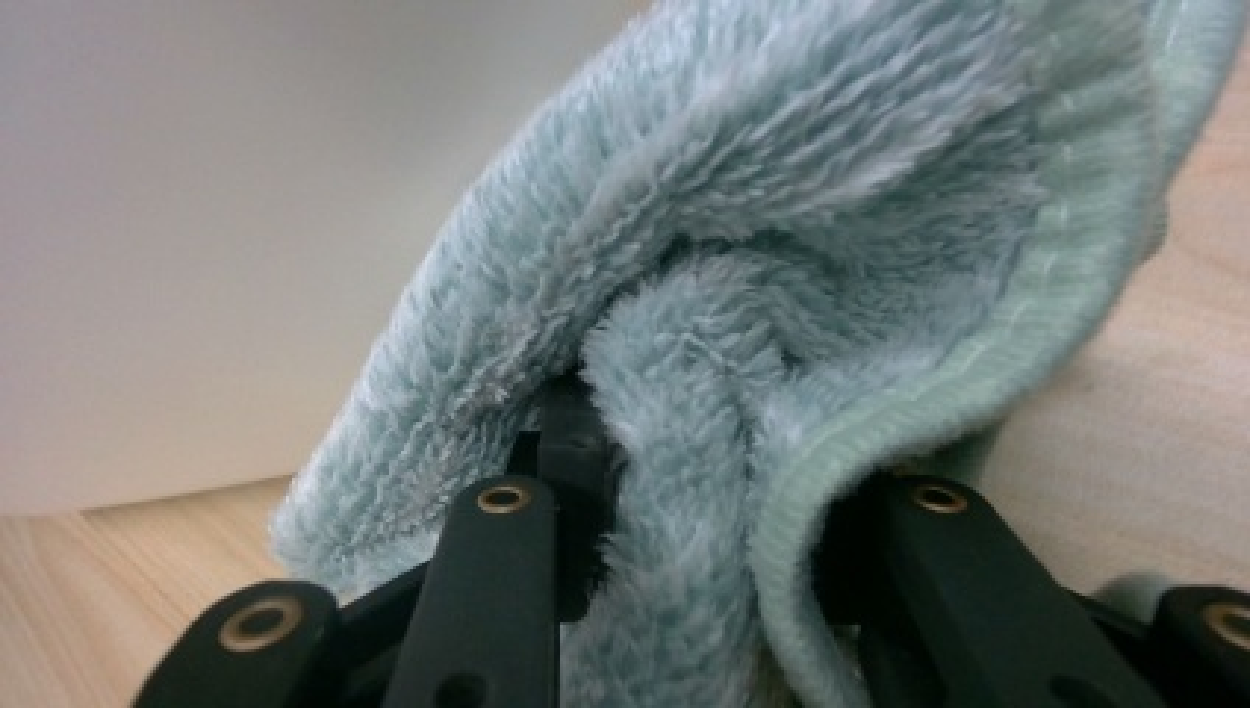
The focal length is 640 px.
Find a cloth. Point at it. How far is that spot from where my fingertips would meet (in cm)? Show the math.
Where the fingertips would meet: at (674, 390), depth ≈ 11.2 cm
Cloth: at (797, 222), depth ≈ 6.9 cm
Forward = object depth − fingertip depth = 6.9 − 11.2 = -4.3 cm
Right of the fingertips ≈ 1.0 cm
Down from the fingertips ≈ -2.1 cm
Straight-line distance = √(forward² + right² + down²) = √((-4.3)² + 1.0² + (-2.1)²) = 4.9 cm
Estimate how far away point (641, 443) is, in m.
0.075
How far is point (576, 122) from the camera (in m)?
0.069
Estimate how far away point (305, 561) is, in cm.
9.5
